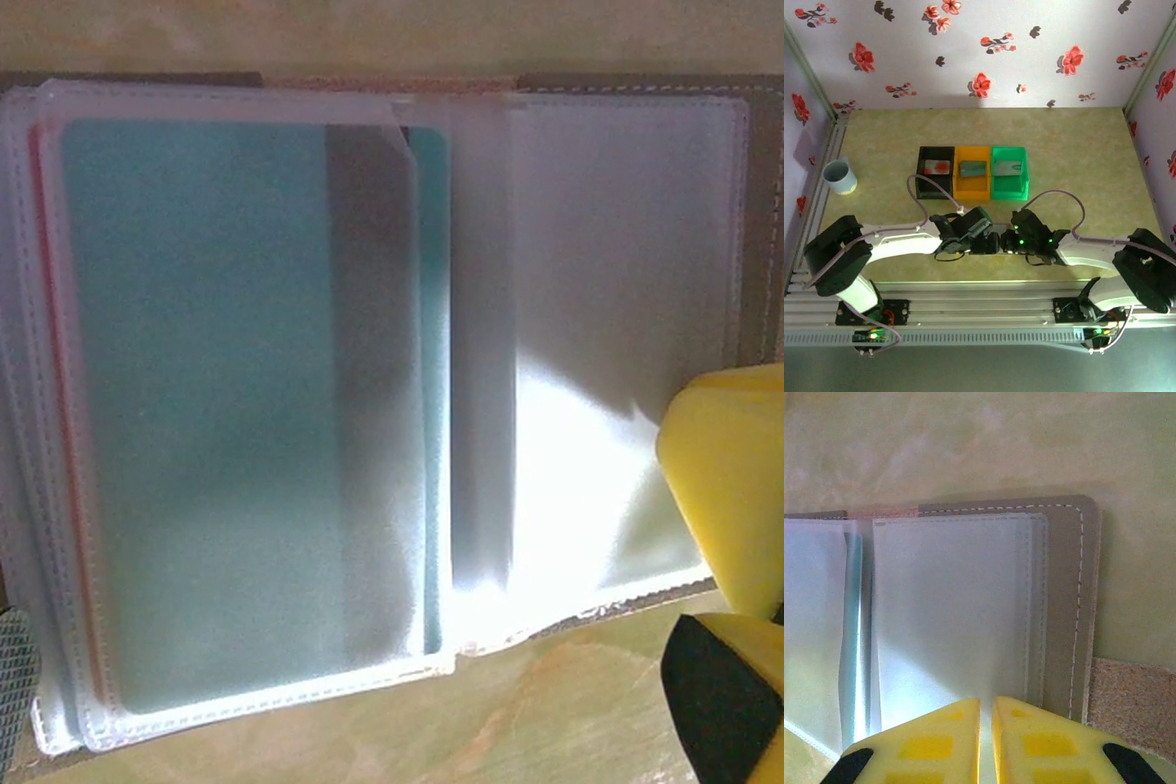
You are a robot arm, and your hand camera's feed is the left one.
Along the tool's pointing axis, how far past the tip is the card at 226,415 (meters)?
It's 0.014 m.

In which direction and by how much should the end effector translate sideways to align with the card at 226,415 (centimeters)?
About 1.9 cm to the left.

